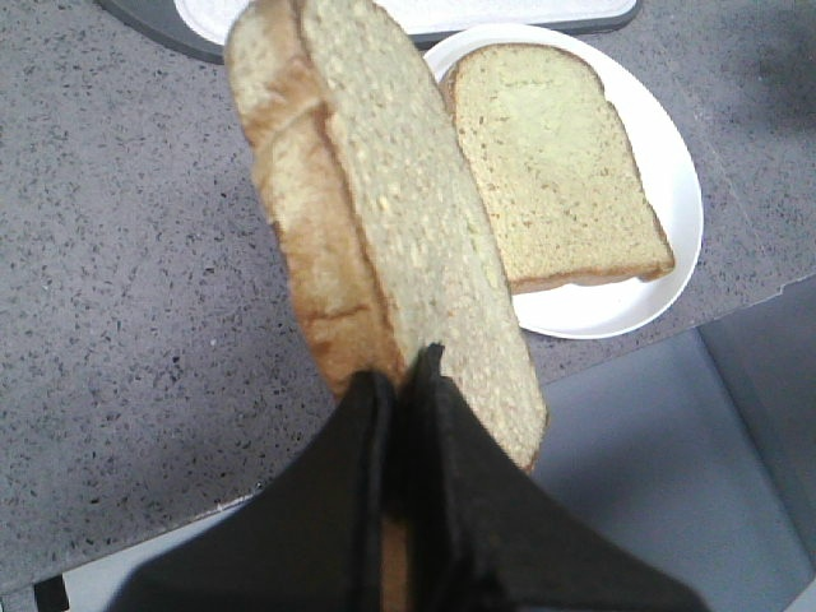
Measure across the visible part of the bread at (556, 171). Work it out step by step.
Real size: about 13.2 cm
Endpoints: (511, 43), (596, 284)
Size in the image = sqrt((596 - 511)^2 + (284 - 43)^2) = 256 px
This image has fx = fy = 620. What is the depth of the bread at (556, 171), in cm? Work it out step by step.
Depth = focal length * real size / size in the image = 620 * 13.2 / 256 = 32.0 cm
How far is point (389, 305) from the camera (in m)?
0.12
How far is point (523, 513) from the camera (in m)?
0.07
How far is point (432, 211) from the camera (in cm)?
16.2
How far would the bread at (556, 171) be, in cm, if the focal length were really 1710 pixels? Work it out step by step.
Depth = focal length * real size / size in the image = 1710 * 13.2 / 256 = 88.2 cm
